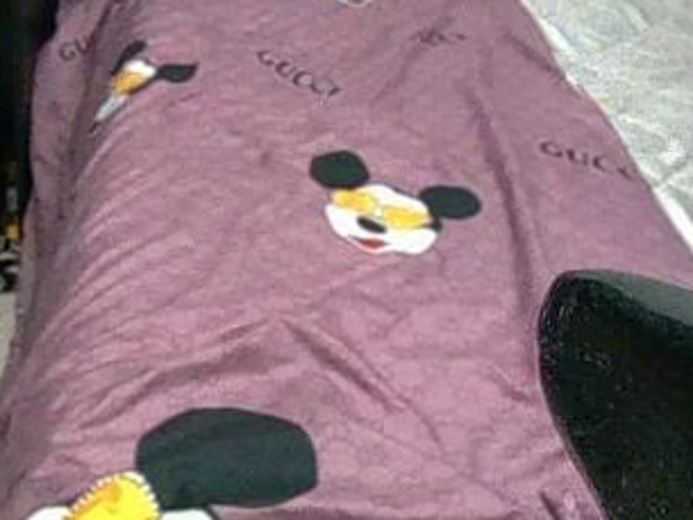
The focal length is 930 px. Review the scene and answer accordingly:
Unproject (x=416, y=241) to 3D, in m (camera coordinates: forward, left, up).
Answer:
(0.722, -0.051, 0.014)

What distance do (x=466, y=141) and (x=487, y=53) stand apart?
19.9cm

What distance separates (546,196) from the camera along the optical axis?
794 millimetres

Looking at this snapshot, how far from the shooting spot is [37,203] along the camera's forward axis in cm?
118.8

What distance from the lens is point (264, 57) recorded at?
929 mm

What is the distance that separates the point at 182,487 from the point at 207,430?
46 millimetres

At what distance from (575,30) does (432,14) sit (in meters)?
0.211

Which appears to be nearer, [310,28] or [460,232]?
[460,232]

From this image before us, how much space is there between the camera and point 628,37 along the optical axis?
1.187 metres

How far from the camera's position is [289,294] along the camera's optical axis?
2.109ft

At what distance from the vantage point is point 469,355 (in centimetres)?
62.3

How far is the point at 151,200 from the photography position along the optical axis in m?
0.714

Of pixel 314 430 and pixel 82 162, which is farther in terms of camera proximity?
pixel 82 162

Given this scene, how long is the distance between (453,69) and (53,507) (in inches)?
24.97

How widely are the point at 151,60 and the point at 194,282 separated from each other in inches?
13.81

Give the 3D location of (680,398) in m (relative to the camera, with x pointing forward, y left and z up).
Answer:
(0.081, -0.027, -0.011)

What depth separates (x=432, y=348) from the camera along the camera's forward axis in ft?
2.048

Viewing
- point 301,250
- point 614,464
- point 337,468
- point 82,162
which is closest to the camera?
point 614,464

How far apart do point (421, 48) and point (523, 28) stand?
0.157 meters

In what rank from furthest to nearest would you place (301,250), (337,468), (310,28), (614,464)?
(310,28)
(301,250)
(337,468)
(614,464)

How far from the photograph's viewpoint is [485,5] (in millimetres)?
1119

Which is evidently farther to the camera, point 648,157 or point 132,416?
point 648,157

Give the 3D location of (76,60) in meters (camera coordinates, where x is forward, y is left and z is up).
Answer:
(1.151, 0.348, 0.258)
